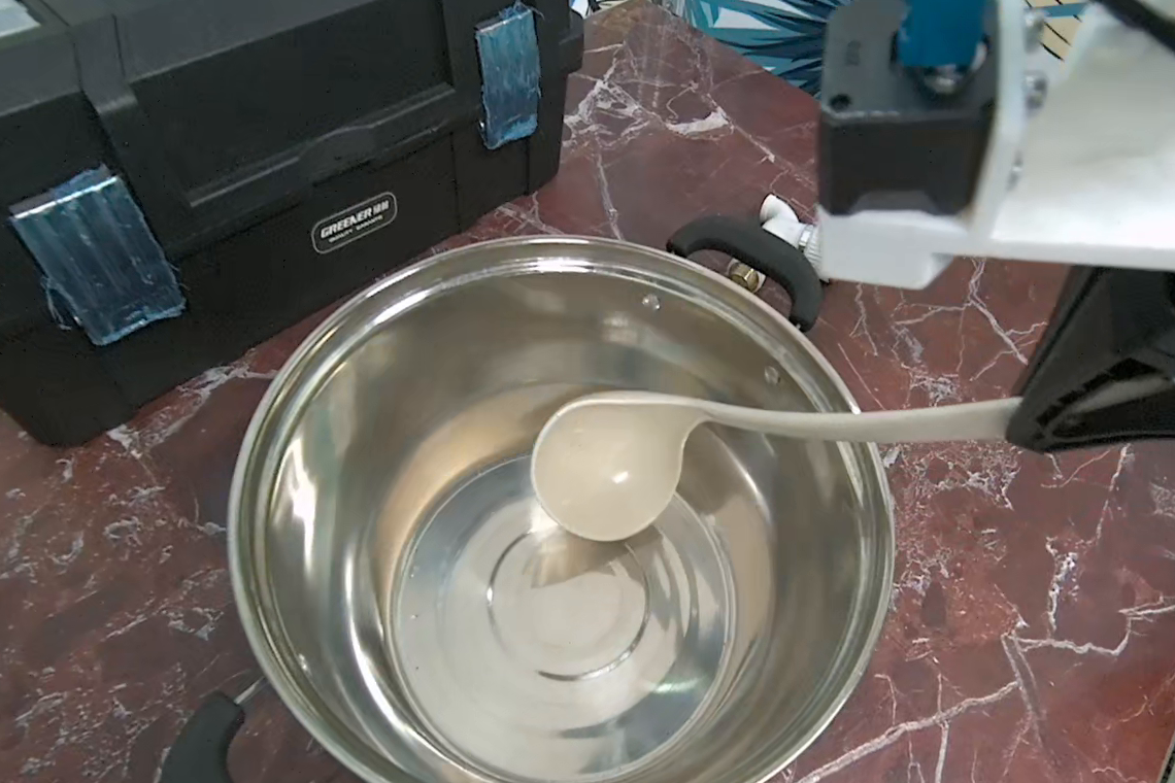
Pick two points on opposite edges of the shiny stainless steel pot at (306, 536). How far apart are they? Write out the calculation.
True span ≈ 25.3 cm
Edge pixels: (230, 538), (893, 538)
Apparent span = 893 - 230 = 663 px
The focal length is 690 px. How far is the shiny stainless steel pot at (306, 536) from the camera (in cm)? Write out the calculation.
Distance = focal length * true span / apparent span = 690 * 25.3 / 663 = 26.3 cm
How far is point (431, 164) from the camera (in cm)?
45.0
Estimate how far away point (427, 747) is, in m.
0.319
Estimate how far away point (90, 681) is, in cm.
32.8
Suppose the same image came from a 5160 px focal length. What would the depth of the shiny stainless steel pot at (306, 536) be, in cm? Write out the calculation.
Distance = focal length * true span / apparent span = 5160 * 25.3 / 663 = 196.9 cm
